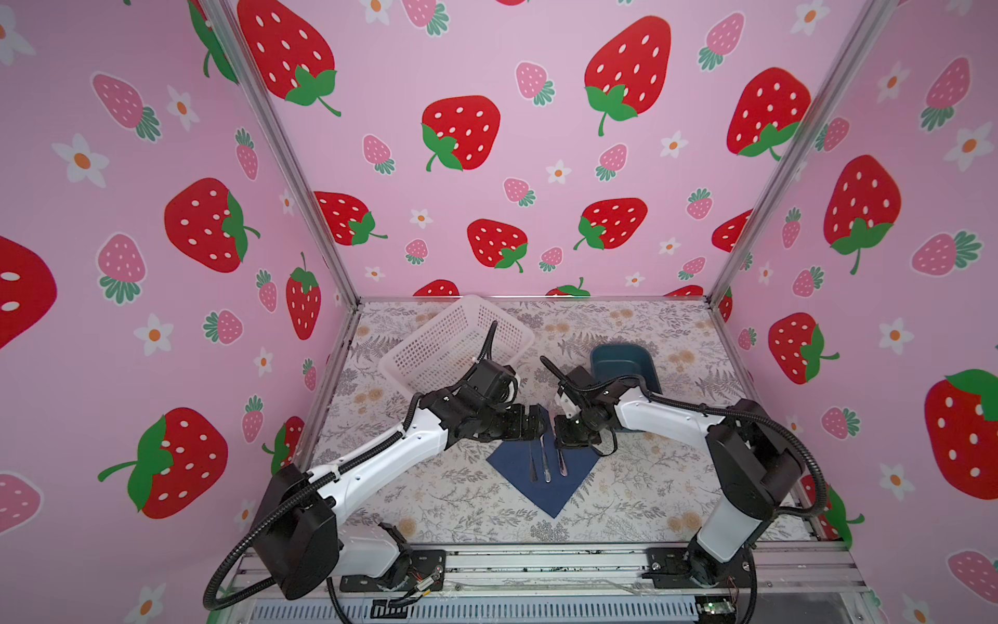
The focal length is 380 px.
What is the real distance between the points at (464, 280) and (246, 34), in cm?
74.0
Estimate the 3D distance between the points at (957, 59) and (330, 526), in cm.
109.6
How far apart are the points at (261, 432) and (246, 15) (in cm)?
82.3
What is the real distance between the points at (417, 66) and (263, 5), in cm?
28.3
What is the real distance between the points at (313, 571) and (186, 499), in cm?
39.3
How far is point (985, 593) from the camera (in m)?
0.549
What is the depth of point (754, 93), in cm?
82.3
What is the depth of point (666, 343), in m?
1.136
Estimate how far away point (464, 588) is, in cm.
73.8
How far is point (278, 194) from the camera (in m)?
0.911
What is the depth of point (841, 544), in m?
0.795
